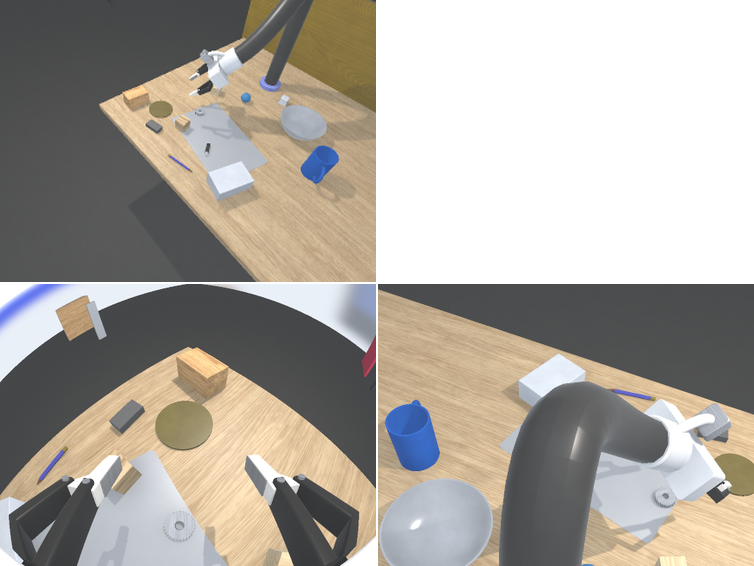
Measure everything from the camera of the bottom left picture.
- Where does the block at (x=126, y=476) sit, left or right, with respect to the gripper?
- left
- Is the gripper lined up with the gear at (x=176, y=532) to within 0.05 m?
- no
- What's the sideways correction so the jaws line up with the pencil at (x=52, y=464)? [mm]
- 241 mm left
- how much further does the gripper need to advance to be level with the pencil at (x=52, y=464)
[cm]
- 10.2 cm
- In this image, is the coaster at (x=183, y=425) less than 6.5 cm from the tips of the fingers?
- no
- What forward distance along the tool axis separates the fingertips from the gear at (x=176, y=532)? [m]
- 0.028 m
